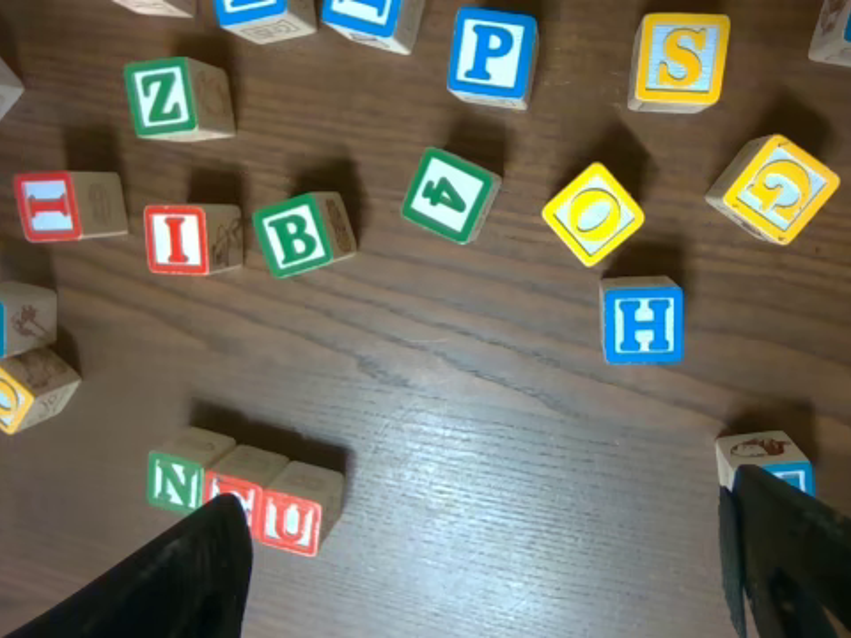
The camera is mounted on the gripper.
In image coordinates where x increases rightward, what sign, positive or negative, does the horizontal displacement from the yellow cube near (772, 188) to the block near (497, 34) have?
negative
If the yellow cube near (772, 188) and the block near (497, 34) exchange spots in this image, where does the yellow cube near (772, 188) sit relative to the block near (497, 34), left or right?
left
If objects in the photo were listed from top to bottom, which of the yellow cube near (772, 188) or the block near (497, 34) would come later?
the yellow cube
